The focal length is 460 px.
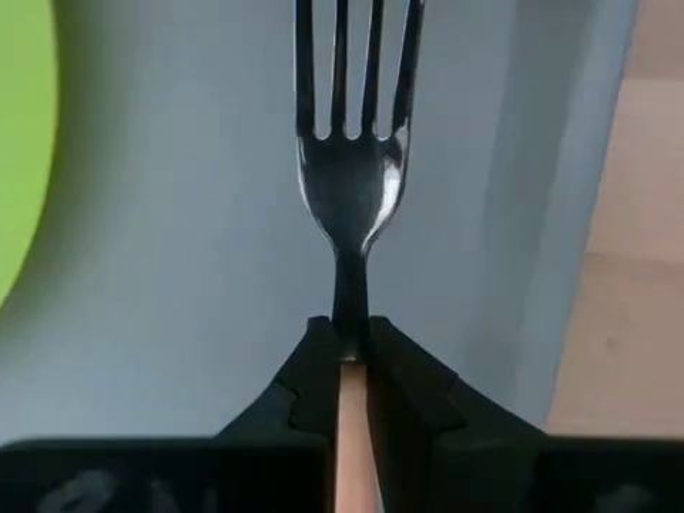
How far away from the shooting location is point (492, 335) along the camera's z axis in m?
0.134

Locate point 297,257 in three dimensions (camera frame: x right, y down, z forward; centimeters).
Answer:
(-1.4, 0.0, 13.7)

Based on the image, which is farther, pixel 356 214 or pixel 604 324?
pixel 604 324

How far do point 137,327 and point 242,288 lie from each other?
0.041 metres

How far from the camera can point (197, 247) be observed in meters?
0.141

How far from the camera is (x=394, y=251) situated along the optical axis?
0.133m

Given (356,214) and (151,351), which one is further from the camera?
(151,351)

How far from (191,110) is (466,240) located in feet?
0.287

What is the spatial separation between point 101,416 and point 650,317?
17.8 centimetres

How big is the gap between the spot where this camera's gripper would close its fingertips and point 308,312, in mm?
33

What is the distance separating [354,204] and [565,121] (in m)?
0.062

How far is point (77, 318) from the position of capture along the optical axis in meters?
0.152

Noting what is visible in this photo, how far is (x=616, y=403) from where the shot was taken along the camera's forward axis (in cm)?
13.9

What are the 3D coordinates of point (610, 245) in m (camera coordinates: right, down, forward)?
(0.074, -0.003, 0.132)

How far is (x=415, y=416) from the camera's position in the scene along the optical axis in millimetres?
68

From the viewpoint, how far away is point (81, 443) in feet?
0.106

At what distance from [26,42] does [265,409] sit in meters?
0.128

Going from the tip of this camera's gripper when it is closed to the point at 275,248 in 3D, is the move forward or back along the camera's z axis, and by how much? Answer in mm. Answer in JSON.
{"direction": "forward", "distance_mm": 28}

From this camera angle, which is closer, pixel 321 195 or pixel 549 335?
pixel 321 195

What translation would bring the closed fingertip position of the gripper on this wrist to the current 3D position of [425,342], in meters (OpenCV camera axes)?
(0.021, 0.006, 0.027)

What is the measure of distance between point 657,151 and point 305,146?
94 mm

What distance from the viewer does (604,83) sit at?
0.120 meters

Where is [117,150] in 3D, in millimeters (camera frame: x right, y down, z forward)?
(-70, -33, 139)

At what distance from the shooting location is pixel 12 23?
12.3 centimetres

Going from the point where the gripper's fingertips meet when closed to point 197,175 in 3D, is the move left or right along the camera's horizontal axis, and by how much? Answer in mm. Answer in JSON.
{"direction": "left", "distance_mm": 47}
